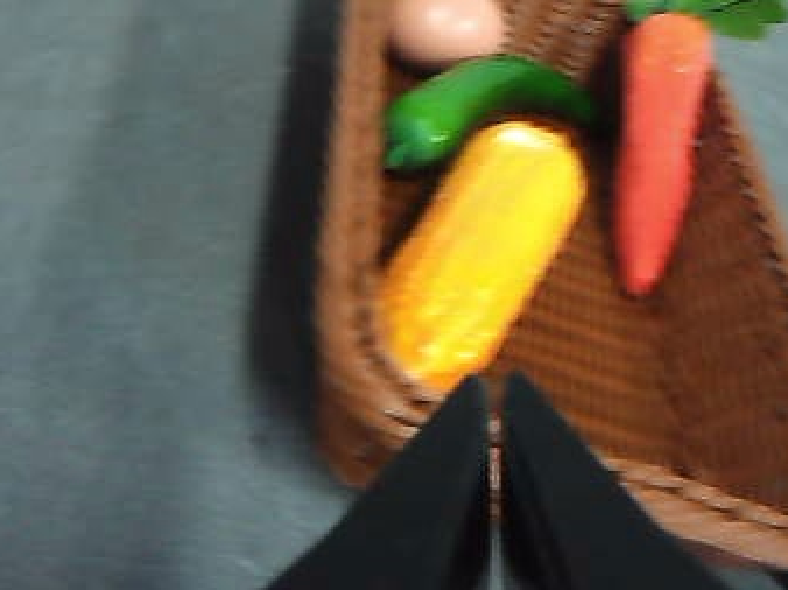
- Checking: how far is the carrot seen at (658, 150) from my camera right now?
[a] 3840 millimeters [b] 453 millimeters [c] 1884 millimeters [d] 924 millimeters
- b
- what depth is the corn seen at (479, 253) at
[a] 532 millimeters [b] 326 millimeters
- b
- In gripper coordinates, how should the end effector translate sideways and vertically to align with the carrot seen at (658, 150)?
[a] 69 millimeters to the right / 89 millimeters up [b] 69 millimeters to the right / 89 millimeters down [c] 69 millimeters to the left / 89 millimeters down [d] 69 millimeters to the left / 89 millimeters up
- b
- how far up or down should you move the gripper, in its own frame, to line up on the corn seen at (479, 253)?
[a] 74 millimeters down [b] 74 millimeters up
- a
